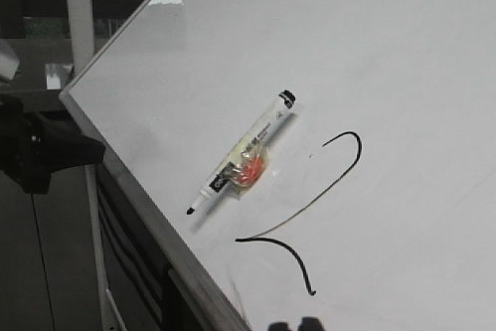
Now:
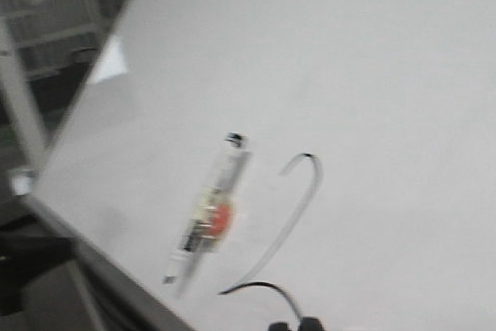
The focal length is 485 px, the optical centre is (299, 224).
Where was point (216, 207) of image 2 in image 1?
[250, 156]
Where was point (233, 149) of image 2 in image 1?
[284, 107]
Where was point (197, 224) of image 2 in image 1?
[228, 166]
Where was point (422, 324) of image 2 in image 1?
[423, 319]
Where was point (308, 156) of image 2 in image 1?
[355, 136]
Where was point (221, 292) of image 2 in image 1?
[237, 239]
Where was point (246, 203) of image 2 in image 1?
[281, 162]
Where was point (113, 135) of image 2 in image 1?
[164, 59]
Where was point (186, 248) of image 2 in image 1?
[211, 185]
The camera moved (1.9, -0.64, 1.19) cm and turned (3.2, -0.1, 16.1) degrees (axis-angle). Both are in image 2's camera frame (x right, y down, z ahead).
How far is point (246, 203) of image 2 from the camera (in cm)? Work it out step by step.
In image 1: (281, 162)
Lens distortion: small
Corrected for the turn = (281, 162) rotated by (-3.2, 0.1, -16.1) degrees = (269, 196)
Shift in x = 269 − 246 = 23 px
Pixels from centre = 269 − 299 = -30 px
Depth = (focal length × move right − pixels from centre × move ahead) / shift = (485 × 1.9 − (-30) × 1.19) / 23 = (921.5 − (-35.7)) / 23 = 957.2 / 23 = 41.6 cm
